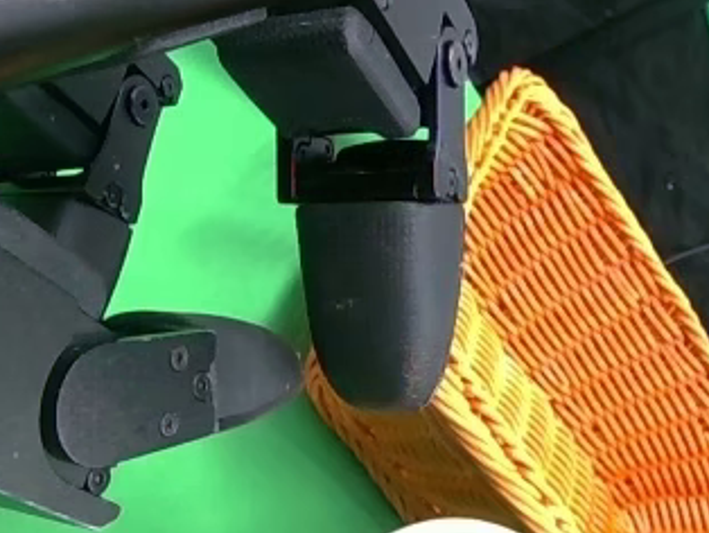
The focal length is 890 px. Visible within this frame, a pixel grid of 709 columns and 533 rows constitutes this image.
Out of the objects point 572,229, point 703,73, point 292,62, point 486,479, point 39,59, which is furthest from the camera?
point 703,73

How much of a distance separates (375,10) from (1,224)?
0.055m

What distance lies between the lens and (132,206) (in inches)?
4.73

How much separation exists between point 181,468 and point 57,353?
19.8 cm

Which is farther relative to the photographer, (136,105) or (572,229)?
(572,229)

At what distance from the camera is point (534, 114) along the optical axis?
40.6 cm

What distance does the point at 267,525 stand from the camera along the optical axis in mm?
300

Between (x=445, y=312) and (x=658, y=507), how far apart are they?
0.381 metres

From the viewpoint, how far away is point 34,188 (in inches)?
4.50

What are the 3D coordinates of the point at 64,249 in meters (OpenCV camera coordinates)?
(-0.034, -0.002, 0.103)

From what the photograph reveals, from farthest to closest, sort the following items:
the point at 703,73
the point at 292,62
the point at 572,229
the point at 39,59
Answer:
the point at 703,73
the point at 572,229
the point at 292,62
the point at 39,59

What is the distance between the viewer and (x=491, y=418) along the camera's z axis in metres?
0.271

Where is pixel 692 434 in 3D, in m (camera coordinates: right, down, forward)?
(0.173, 0.086, 0.460)

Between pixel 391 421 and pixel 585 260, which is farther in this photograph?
pixel 585 260

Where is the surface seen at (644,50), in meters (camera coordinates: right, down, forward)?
(0.248, -0.185, 0.755)

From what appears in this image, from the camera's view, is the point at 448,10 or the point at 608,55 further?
the point at 608,55

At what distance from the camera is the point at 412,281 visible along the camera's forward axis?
13.3cm

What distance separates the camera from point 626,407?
45.8 cm

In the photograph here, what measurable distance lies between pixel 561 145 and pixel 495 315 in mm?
89

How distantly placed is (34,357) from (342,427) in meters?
0.253

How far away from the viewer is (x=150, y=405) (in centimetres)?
10.4

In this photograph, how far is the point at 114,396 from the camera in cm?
9.7
